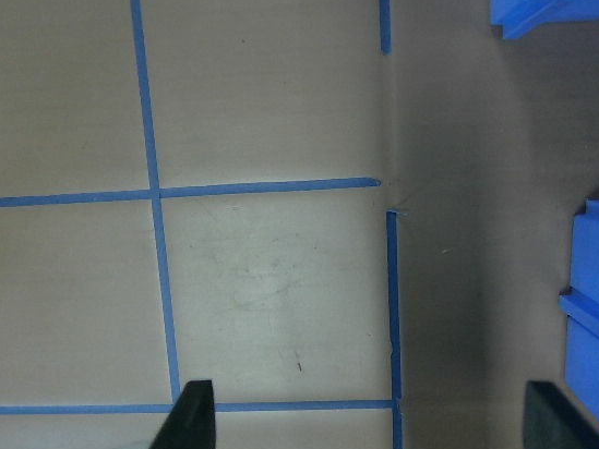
1. How far back from the lens is the surface at (564, 59)? I need it in centimeters.
~46.4 centimetres.
2. Need depth of the surface at (203, 84) from the camera. I need it in centimeters.
~50.6 centimetres.
3. For the log: distance between the surface at (279, 331) and the surface at (576, 437)? I need it in centimeters.
~44.1 centimetres.
4. Is the surface at (390, 28) farther from the camera than the surface at (576, 437), or is it the other way around?
The surface at (390, 28).
5. What is the depth value of the surface at (202, 108)? I need it in centimeters.
~50.9 centimetres.
